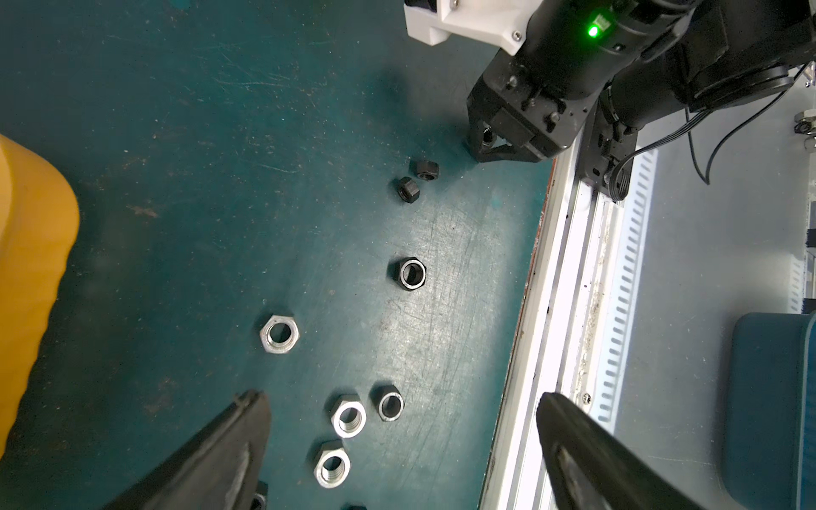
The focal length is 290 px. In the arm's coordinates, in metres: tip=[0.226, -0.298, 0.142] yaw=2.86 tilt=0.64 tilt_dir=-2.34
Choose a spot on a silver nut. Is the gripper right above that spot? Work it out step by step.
Silver nut: at (279, 347)
Where the gripper would land: (346, 332)
Gap right in the image ~ -0.047 m
Gap up in the image ~ -0.005 m
Image right, in the arm's axes = (cos(yaw), sin(yaw)) = (cos(2.86), sin(2.86)) = (-0.961, 0.278)
Image up, in the arm's axes = (-sin(yaw), cos(yaw)) = (-0.278, -0.961)
Move = gap right * image right + gap up * image up = -0.047 * (-0.961, 0.278) + (-0.005) * (-0.278, -0.961) = (0.047, -0.008) m
New position = tip + move = (0.226, -0.298) + (0.047, -0.008) = (0.273, -0.306) m
Length of the move = sqrt(0.047**2 + (-0.008)**2) = 0.048 m
Lined up (within 0.02 m)? 0.048 >= 0.02, so no
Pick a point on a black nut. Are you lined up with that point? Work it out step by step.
Black nut: at (409, 190)
Where the gripper would land: (346, 332)
Gap right in the image ~ 0.045 m
Gap up in the image ~ 0.105 m
Image right, in the arm's axes = (cos(yaw), sin(yaw)) = (cos(2.86), sin(2.86)) = (-0.961, 0.278)
Image up, in the arm's axes = (-sin(yaw), cos(yaw)) = (-0.278, -0.961)
Move = gap right * image right + gap up * image up = 0.045 * (-0.961, 0.278) + 0.105 * (-0.278, -0.961) = (-0.072, -0.088) m
New position = tip + move = (0.226, -0.298) + (-0.072, -0.088) = (0.154, -0.386) m
Length of the move = sqrt((-0.072)**2 + (-0.088)**2) = 0.114 m
Lined up (within 0.02 m)? 0.114 >= 0.02, so no
